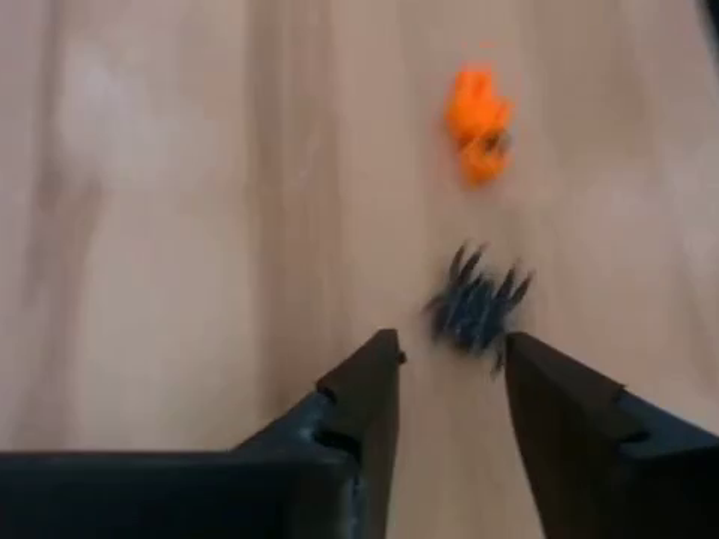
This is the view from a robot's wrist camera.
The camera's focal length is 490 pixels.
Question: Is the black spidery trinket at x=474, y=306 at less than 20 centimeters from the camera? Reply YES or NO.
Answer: YES

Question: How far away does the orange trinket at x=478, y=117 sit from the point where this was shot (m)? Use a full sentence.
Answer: The distance between the lens and the orange trinket at x=478, y=117 is 0.130 meters.

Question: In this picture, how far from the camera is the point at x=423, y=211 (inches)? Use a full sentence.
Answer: The point at x=423, y=211 lies at roughly 5.1 inches from the camera.

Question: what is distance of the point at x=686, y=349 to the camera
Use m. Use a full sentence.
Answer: Along the camera's viewing axis, the point at x=686, y=349 is 0.138 meters out.

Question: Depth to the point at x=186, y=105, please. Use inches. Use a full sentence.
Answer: Measured from the camera, the point at x=186, y=105 is 4.8 inches away.

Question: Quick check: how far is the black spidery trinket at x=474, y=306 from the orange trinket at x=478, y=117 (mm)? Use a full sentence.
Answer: distance from the black spidery trinket at x=474, y=306 to the orange trinket at x=478, y=117 is roughly 52 millimeters

